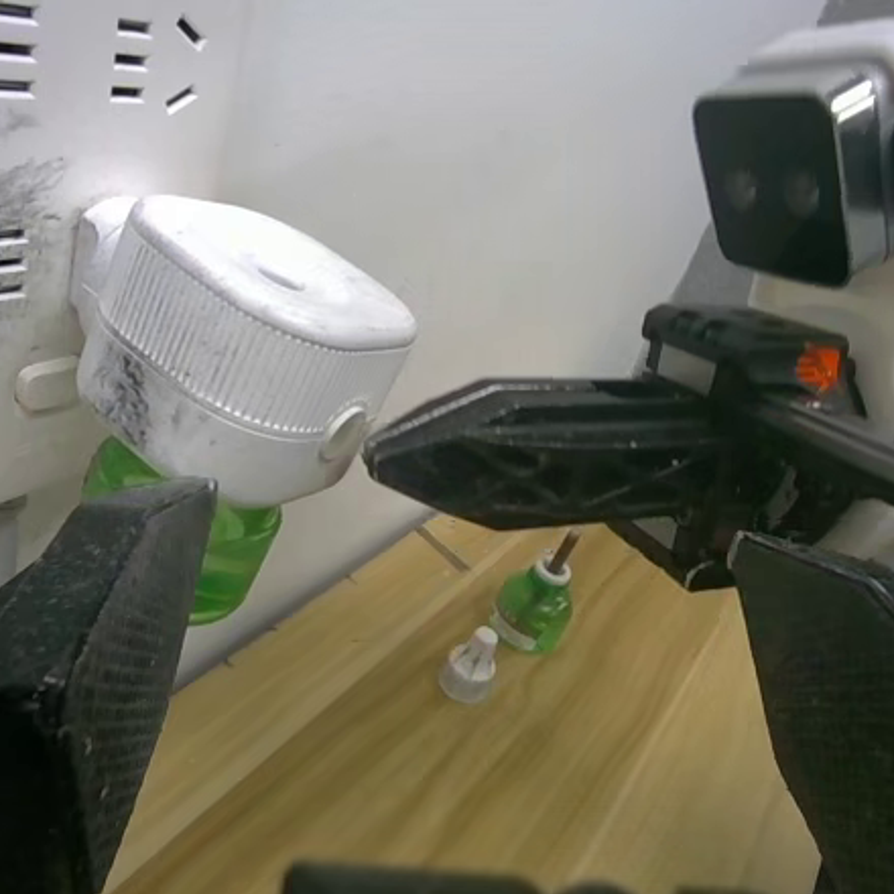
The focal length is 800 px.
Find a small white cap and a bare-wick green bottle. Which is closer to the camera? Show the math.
Small white cap: pixel (470, 663), depth ≈ 41.8 cm
Bare-wick green bottle: pixel (535, 602), depth ≈ 46.5 cm
Comparison: 41.8 < 46.5
Closer to the camera: small white cap
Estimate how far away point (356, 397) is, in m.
0.155
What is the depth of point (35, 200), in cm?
16.2
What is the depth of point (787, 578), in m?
0.092
